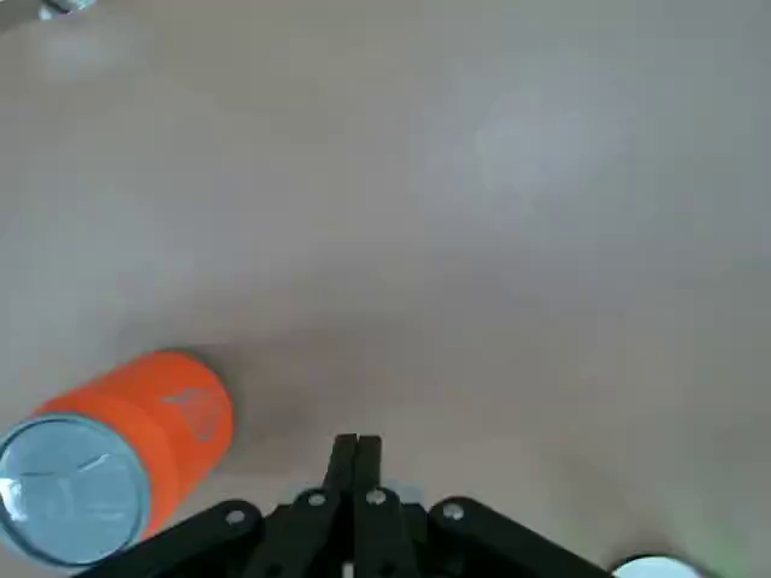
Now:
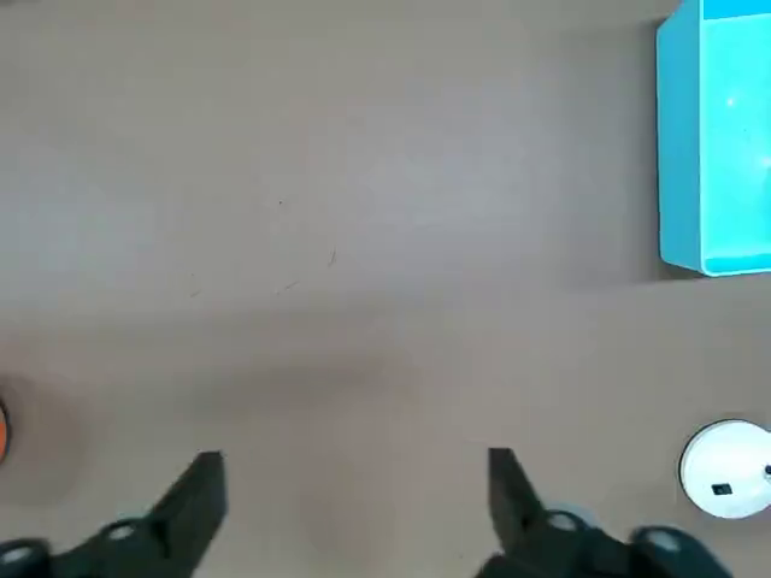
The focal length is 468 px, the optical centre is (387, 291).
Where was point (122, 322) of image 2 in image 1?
[338, 274]
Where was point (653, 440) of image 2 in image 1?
out of view
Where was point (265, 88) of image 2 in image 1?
out of view
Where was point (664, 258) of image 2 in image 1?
out of view
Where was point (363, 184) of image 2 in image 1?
[572, 75]
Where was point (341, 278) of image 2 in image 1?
[564, 181]
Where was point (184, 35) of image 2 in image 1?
out of view
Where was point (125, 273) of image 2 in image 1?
[334, 223]
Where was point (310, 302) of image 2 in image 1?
[534, 214]
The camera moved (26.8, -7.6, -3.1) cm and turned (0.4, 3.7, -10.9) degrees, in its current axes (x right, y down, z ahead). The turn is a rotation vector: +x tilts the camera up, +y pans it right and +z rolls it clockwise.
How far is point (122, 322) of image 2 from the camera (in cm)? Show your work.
Match in image 1: (338, 274)
Lens distortion: small
Corrected for the turn = (338, 274) rotated by (-0.4, -3.7, 10.9) degrees = (311, 265)
Parallax in x = 311 - 122 = 189 px
Pixels from centre = 311 - 387 = -76 px
Depth = (focal length × move right - pixels from centre × move ahead) / parallax = (468 × 26.8 - (-76) × (-3.1)) / 189 = (12542.4 - 235.6) / 189 = 12306.8 / 189 = 65.1 cm
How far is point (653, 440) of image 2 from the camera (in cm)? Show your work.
Match in image 1: out of view, so can't triangulate
Depth by eye ≈ 64.4 cm
